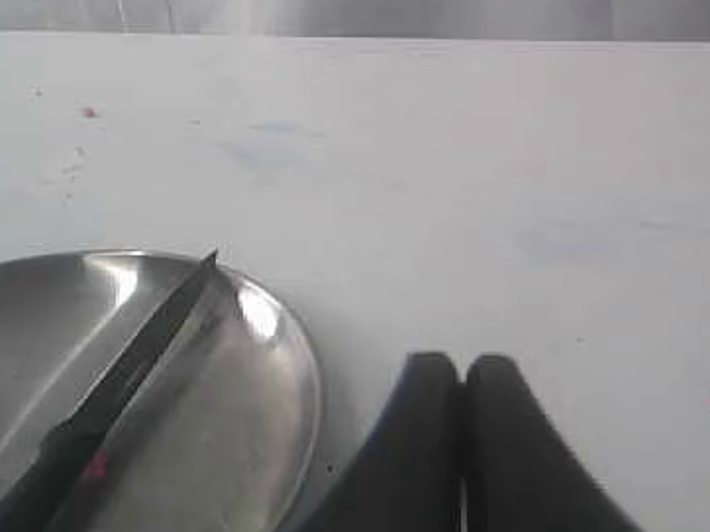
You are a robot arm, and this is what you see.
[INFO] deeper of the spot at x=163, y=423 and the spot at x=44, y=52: spot at x=44, y=52
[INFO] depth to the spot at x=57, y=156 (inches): 24.6
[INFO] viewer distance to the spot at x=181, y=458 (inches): 14.8
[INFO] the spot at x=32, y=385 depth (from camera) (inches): 16.5
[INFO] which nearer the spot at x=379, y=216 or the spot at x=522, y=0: spot at x=379, y=216
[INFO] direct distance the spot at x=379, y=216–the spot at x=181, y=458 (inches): 7.1
